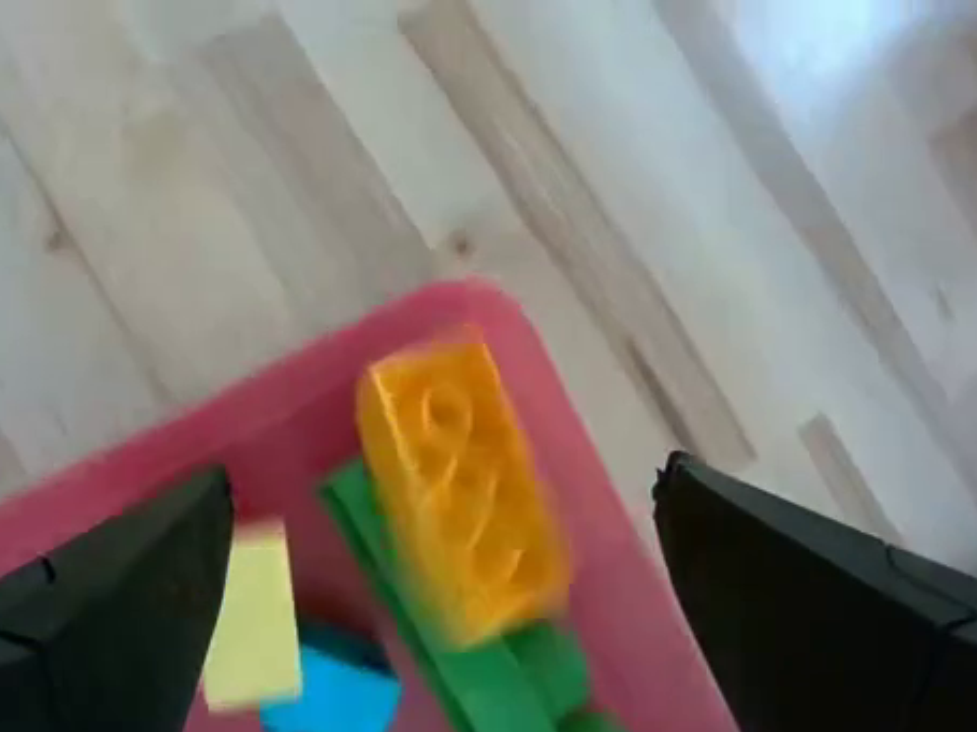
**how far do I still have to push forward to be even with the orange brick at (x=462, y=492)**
5.1 centimeters

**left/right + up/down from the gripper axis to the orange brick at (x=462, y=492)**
0.6 centimeters right, 2.8 centimeters down

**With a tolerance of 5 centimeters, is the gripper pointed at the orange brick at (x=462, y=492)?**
yep

